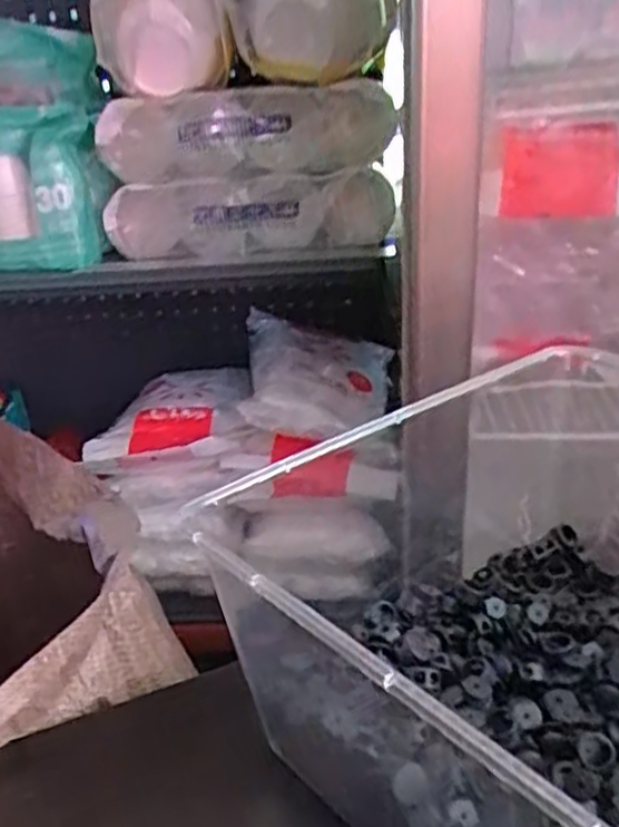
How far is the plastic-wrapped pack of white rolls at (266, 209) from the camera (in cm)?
80.7
